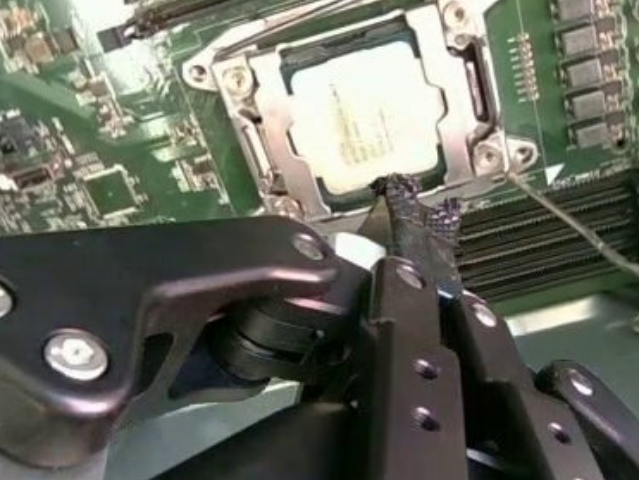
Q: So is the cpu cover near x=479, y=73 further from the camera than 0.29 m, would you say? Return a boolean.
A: false
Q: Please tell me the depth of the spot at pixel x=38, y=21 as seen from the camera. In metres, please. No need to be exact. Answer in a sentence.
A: From the viewpoint of this photo, the spot at pixel x=38, y=21 is 0.22 m away.
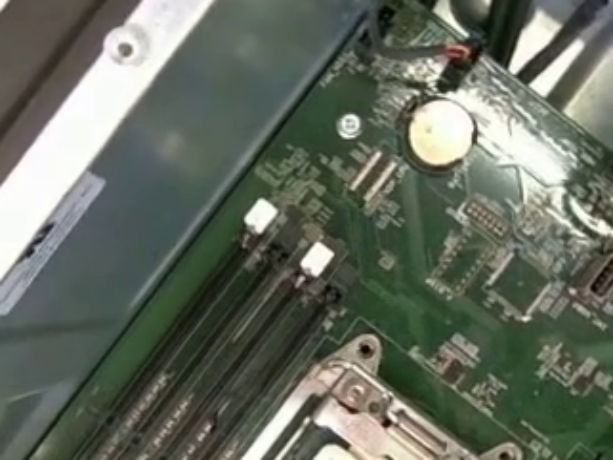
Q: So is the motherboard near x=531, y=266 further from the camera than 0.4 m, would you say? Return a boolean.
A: false
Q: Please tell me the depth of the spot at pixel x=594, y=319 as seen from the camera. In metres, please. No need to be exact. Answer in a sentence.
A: From the viewpoint of this photo, the spot at pixel x=594, y=319 is 0.24 m away.
